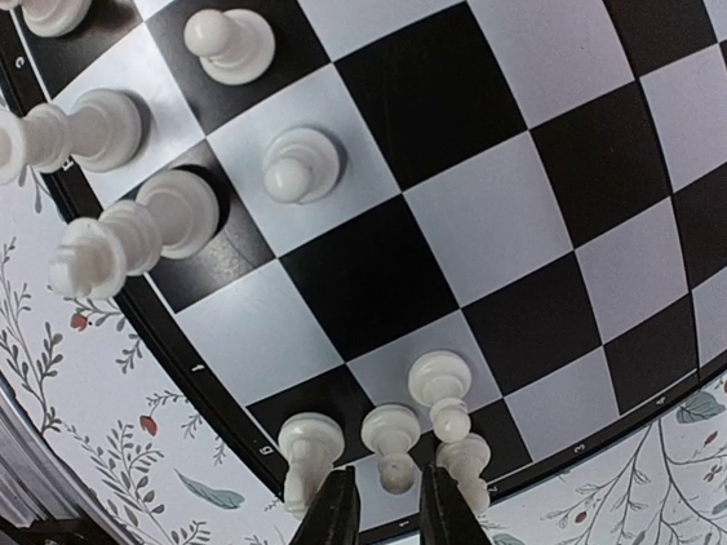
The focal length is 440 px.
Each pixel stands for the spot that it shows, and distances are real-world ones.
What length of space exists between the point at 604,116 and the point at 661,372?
3.22 inches

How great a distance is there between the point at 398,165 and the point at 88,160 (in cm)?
6.7

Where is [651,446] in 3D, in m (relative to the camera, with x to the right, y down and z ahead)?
(0.119, 0.074, 0.147)

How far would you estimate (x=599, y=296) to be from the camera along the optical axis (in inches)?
4.05

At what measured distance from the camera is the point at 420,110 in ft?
0.286

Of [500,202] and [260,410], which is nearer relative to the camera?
[500,202]

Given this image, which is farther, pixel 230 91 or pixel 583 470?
pixel 583 470

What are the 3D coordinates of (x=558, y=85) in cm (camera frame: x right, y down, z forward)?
(4.3, -4.1, 8.5)

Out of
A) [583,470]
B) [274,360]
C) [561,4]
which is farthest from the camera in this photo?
[583,470]

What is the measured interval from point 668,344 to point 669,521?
0.479ft

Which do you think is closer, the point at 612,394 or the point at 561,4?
the point at 561,4

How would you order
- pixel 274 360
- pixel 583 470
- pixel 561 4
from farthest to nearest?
pixel 583 470 → pixel 274 360 → pixel 561 4

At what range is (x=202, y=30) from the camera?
0.199 ft

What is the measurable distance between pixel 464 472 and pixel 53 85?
0.146 meters

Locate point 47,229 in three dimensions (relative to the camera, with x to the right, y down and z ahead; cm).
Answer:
(-9.9, -1.3, 11.3)

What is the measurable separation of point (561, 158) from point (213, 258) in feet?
0.273

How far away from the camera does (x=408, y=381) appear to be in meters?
0.111

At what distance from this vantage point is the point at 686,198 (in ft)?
0.306

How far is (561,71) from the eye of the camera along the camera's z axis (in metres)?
0.084

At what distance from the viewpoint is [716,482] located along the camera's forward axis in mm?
162

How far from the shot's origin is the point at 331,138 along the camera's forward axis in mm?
89

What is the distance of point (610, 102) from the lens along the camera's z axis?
8.6cm

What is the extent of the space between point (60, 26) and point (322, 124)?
68 mm
